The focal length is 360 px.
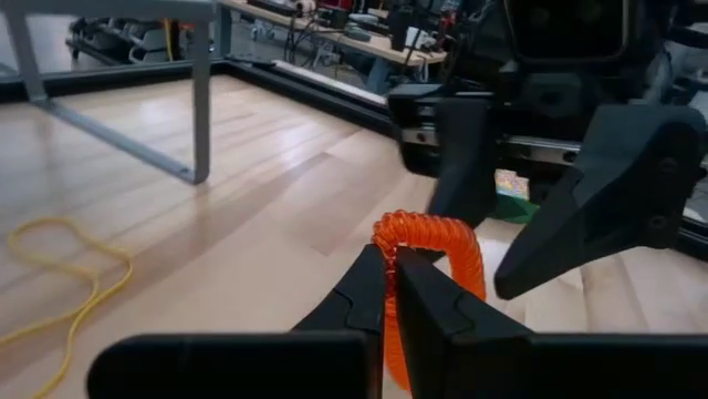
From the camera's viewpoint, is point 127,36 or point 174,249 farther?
point 127,36

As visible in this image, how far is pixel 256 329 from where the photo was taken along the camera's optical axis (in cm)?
19.2

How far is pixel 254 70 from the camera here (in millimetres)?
556

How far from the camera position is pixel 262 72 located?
0.554 metres

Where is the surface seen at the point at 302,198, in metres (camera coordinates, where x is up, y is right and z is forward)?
(0.004, -0.047, 0.311)

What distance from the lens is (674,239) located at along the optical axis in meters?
0.131

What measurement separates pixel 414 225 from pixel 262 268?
14.7 cm

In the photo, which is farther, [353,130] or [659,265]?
[353,130]

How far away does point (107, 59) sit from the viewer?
8.500ft

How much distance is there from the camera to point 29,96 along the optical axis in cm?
34.4

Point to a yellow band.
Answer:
[63,266]

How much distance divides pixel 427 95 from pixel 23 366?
0.220 meters

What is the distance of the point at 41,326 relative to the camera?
0.167 m

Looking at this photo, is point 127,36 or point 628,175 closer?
point 628,175

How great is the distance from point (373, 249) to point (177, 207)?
21.2cm

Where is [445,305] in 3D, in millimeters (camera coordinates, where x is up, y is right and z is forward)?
(-20, 17, 68)

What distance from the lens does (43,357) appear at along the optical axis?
0.510ft

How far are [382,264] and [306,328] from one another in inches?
1.33
